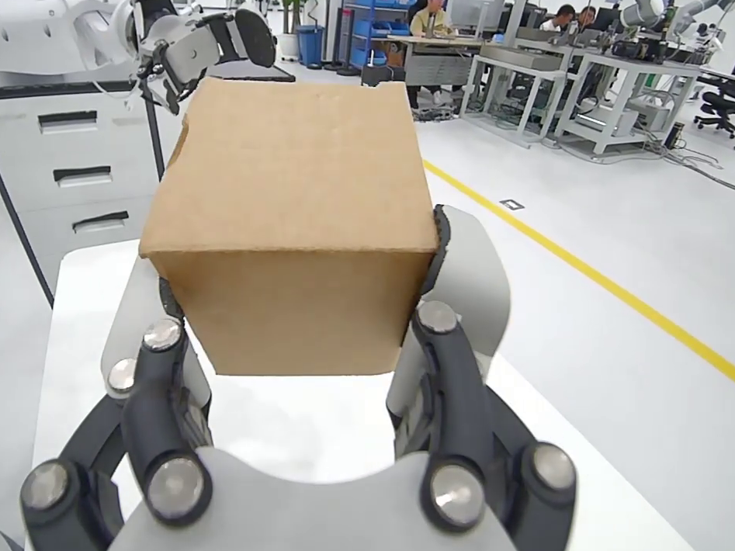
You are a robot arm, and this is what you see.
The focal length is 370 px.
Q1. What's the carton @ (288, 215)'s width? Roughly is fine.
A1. 8 centimeters

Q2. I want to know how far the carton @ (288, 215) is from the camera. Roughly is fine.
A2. 10 centimeters

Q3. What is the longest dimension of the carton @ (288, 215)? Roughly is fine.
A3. 11 centimeters

